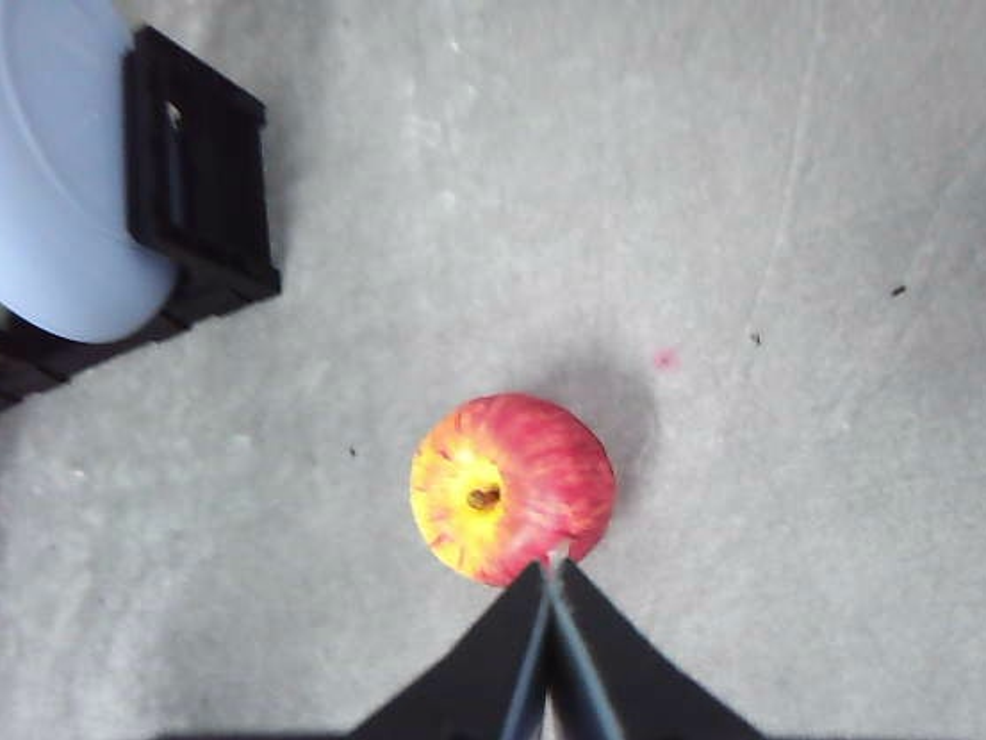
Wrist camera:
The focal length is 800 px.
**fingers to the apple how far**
Approximately 14.8cm.

